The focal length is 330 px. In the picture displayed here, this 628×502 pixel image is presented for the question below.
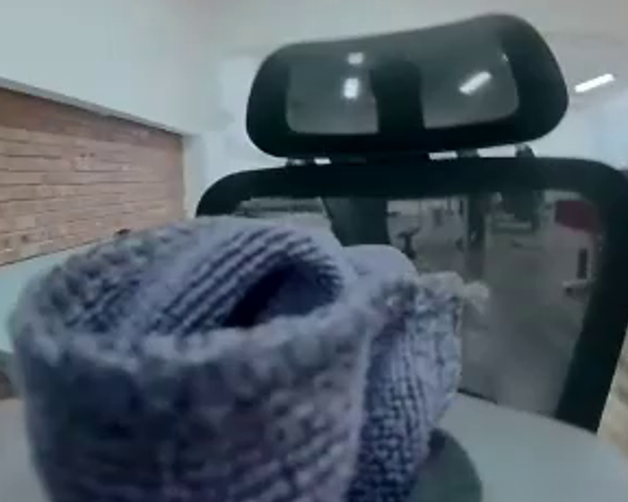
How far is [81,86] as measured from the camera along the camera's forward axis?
1.12 meters

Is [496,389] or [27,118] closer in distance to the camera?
[496,389]

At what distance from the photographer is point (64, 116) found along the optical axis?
3.817 feet

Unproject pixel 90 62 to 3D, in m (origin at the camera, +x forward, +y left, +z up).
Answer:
(1.143, 1.017, 0.842)

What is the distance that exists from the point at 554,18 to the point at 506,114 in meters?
2.99

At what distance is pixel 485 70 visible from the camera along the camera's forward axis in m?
0.32

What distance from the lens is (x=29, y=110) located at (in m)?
0.97

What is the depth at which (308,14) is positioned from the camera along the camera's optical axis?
7.122 ft

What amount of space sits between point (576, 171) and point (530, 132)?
0.219ft

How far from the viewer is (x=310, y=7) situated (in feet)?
7.08

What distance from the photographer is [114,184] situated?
5.221 ft

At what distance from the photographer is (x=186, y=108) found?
2.15 meters

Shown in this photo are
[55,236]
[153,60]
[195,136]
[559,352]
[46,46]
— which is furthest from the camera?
[195,136]

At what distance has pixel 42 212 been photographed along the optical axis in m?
1.10

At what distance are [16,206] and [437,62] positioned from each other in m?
1.43

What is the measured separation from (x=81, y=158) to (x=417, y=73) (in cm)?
159.1

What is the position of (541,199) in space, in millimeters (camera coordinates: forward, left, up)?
(324, -248, 48)

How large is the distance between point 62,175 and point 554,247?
5.471ft

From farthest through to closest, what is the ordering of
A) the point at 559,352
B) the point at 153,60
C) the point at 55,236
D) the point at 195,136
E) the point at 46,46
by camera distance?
the point at 195,136, the point at 153,60, the point at 55,236, the point at 46,46, the point at 559,352

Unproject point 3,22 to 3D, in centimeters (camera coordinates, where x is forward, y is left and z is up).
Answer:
(66.4, 105.5, 74.6)

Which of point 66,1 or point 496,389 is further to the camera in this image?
point 66,1

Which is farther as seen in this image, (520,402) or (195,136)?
(195,136)

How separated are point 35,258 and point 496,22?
1574 mm
